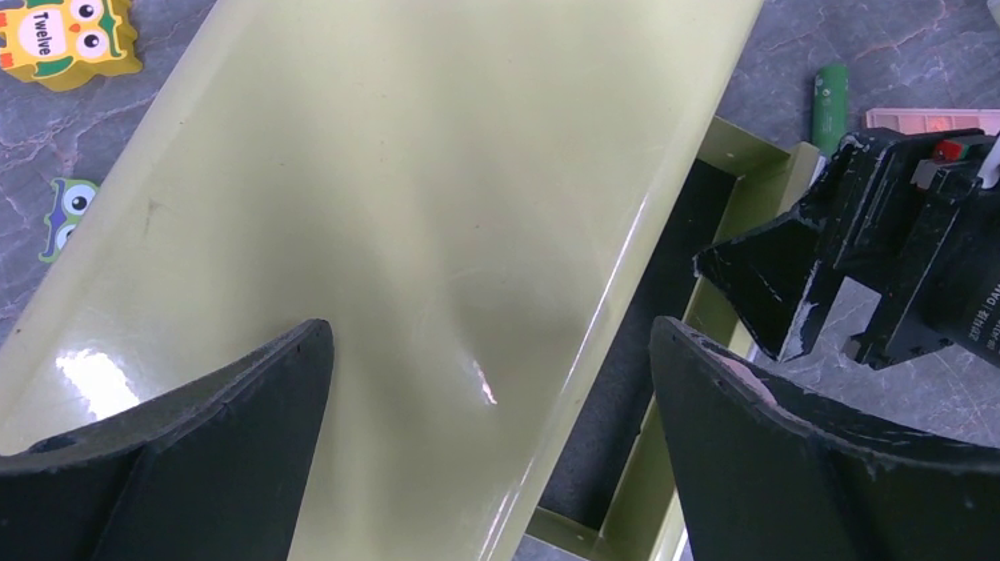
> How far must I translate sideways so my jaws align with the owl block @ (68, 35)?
24.4 cm to the left.
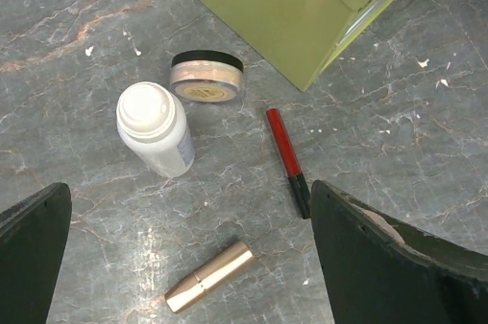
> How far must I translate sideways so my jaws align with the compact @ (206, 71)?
1.3 cm to the right.
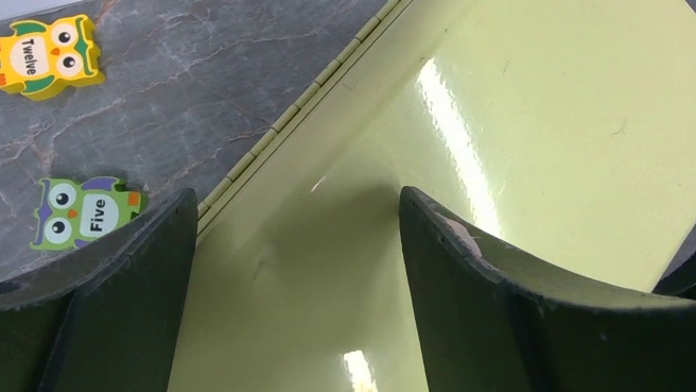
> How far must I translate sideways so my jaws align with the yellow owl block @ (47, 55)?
17.8 cm to the left.
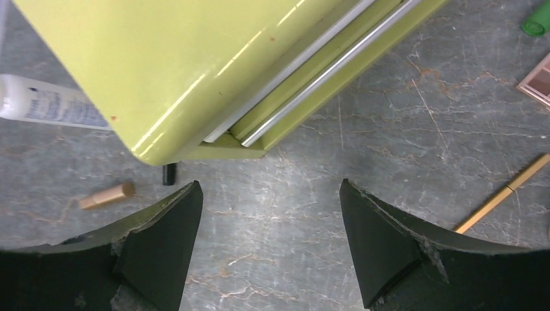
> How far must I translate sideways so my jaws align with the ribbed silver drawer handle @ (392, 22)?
9.2 cm to the right.
